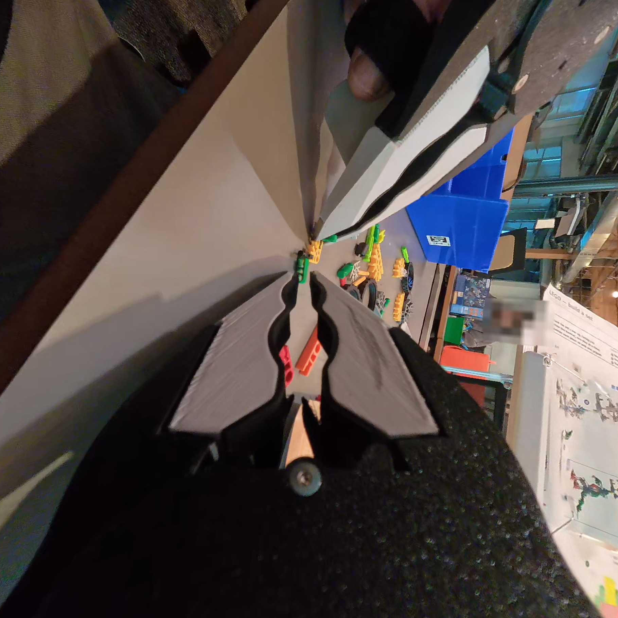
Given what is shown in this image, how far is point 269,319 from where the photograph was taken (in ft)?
0.325

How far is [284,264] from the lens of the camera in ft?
0.479

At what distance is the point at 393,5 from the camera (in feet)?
0.327

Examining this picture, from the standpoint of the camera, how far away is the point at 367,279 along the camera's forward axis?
24.6 centimetres

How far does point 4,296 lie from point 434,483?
19.3cm

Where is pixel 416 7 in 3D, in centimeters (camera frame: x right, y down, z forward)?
(4.0, -11.1, 9.8)

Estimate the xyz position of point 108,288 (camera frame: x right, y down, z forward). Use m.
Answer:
(-0.057, -0.006, 0.078)

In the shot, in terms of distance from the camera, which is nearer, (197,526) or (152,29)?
(197,526)

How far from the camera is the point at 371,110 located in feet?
0.416

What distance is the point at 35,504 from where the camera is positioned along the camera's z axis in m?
0.071

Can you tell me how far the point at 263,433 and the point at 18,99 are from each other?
0.602ft

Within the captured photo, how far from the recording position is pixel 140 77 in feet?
0.561

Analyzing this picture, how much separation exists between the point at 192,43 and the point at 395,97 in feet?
3.415

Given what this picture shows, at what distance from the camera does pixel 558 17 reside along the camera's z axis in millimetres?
93

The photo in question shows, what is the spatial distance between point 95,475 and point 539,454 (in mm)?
412

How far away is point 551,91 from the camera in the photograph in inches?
5.15

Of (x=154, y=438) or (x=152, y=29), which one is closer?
(x=154, y=438)

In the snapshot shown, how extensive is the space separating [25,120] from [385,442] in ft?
0.662

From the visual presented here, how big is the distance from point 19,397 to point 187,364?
37mm

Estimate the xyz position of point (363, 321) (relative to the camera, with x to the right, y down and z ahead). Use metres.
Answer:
(0.020, 0.004, 0.099)

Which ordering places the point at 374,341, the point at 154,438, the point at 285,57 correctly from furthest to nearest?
the point at 285,57 → the point at 374,341 → the point at 154,438

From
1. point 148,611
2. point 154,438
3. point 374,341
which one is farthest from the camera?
point 374,341

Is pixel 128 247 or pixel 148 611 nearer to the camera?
pixel 148 611
